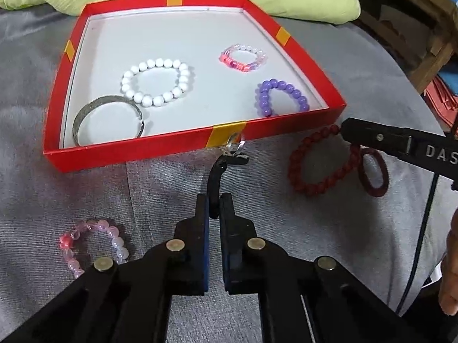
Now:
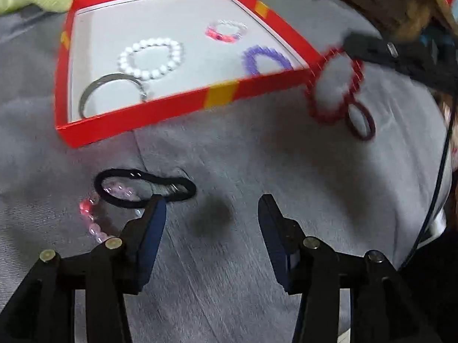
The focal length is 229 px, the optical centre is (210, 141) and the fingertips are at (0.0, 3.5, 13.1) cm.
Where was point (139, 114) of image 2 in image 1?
[133, 148]
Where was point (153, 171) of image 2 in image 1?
[140, 214]
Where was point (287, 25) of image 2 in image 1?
[309, 58]
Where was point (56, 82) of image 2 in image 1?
[51, 98]
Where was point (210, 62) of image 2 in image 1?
[220, 93]
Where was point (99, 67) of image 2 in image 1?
[102, 83]
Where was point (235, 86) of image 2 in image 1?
[242, 126]
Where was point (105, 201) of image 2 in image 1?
[87, 238]
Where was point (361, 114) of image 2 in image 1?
[375, 164]
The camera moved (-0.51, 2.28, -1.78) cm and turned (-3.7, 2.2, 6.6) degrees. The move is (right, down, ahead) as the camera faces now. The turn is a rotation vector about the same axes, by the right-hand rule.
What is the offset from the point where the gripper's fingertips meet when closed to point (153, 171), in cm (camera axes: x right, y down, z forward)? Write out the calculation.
In image 1: (140, 214)
Lens distortion: too large to triangulate
Depth by eye ≈ 16.1 cm
Right of the camera = (x - centre x) · depth / focal length = (153 - 210) · 16.1 / 229 = -4.0 cm
Down from the camera = (y - centre y) · depth / focal length = (171 - 141) · 16.1 / 229 = 2.1 cm
Offset = (right, down, depth) - fingertips = (-4.0, 2.1, 16.1) - (0.0, 3.5, 13.1) = (-4.0, -1.4, 3.0) cm
Is that point where the fingertips would close? no
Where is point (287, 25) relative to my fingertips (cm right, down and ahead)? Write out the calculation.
In image 1: (309, 58)
Lens distortion: too large to triangulate
Depth by eye ≈ 25.2 cm
Right of the camera ≈ 9.8 cm
Down from the camera ≈ -14.7 cm
Offset = (right, down, depth) - fingertips = (9.8, -14.7, 25.2) - (0.0, 3.5, 13.1) = (9.8, -18.2, 12.1) cm
Is that point where the fingertips would close? no
